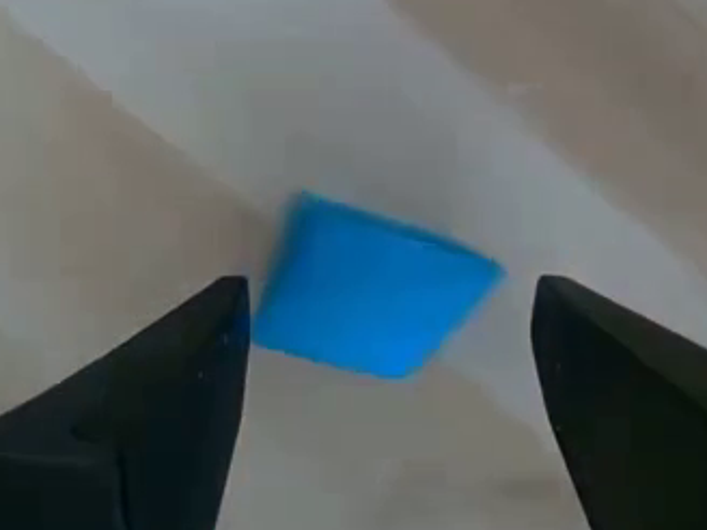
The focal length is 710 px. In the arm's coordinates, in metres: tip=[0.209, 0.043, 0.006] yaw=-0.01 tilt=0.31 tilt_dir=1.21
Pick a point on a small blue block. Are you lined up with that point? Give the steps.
Small blue block: at (378, 291)
Going straight down, the gripper lands at: (374, 285)
Gap right in the image ≈ 0.000 m
Gap up in the image ≈ -0.001 m
Image right, in the arm's axes = (cos(yaw), sin(yaw)) = (cos(-0.01), sin(-0.01)) = (1.000, -0.010)
Image up, in the arm's axes = (-sin(yaw), cos(yaw)) = (0.010, 1.000)
Move = gap right × image right + gap up × image up = 0.000 × (1.000, -0.010) + (-0.001) × (0.010, 1.000) = (0.000, -0.001) m
New position = tip + move = (0.209, 0.043) + (0.000, -0.001) = (0.209, 0.042) m
Length of the move = √(0.000² + (-0.001)²) = 0.001 m
Lined up (within 0.02 m)? 0.001 < 0.02, so yes
